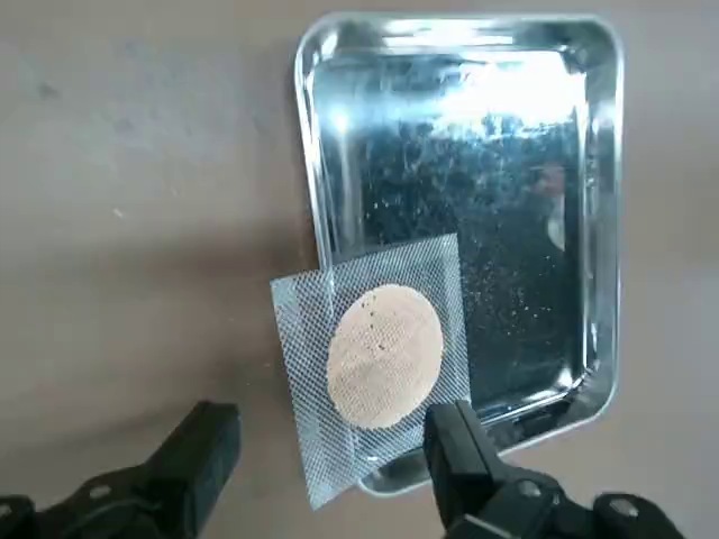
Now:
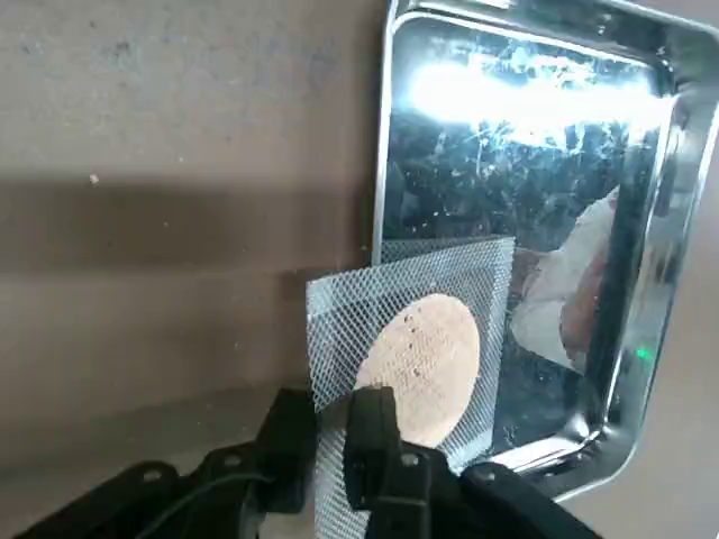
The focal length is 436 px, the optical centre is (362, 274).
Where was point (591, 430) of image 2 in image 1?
[575, 378]
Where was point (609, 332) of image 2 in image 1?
[571, 287]
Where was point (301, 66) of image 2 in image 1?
[247, 117]
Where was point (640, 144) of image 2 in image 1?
[562, 119]
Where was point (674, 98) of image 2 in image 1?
[583, 76]
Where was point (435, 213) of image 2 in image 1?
[375, 206]
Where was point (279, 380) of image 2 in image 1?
[271, 349]
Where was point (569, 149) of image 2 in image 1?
[488, 136]
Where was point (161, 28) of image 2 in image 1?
[146, 113]
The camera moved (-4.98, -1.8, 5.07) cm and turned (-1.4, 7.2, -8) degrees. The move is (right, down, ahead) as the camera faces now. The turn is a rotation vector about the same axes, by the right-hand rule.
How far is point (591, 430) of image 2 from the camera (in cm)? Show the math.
In image 1: (575, 378)
Lens distortion: small
Corrected for the turn = (575, 378) rotated by (1.4, -7.2, 8) degrees = (495, 385)
Shift in x = 495 - 591 = -96 px
Pixels from centre = 495 - 362 = 133 px
Depth = (focal length × move right - pixels from centre × move ahead) / shift = (436 × (-4.98) - 133 × 5.07) / (-96) = (-2171.28 - 674.31) / (-96) = -2845.59 / (-96) = 29.6 cm
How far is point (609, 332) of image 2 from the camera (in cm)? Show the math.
In image 1: (571, 287)
Lens distortion: small
Corrected for the turn = (571, 287) rotated by (1.4, -7.2, 8) degrees = (504, 300)
Shift in x = 504 - 609 = -105 px
Pixels from centre = 504 - 362 = 142 px
Depth = (focal length × move right - pixels from centre × move ahead) / shift = (436 × (-4.98) - 142 × 5.07) / (-105) = (-2171.28 - 719.94) / (-105) = -2891.22 / (-105) = 27.5 cm
